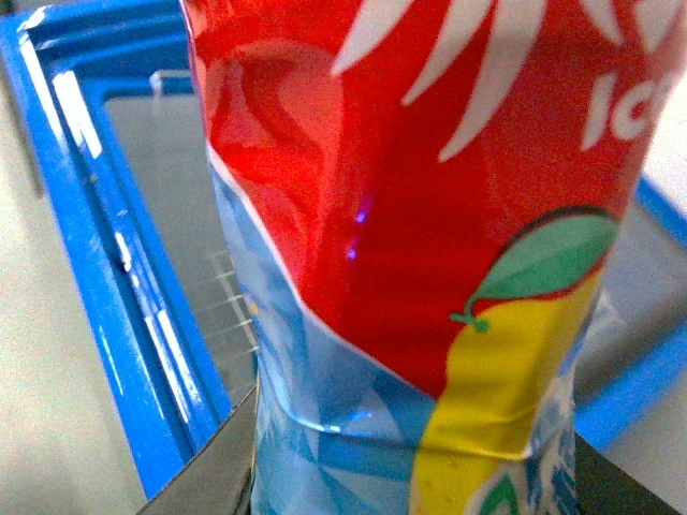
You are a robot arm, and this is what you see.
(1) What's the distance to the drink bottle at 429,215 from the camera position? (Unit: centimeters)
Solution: 5.6
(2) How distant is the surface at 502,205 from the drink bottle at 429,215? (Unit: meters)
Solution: 0.010
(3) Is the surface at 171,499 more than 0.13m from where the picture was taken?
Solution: No.
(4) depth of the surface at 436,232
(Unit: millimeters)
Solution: 57
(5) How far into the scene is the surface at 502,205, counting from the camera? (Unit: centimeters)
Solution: 5.6
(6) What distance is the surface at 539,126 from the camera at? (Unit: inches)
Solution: 2.1
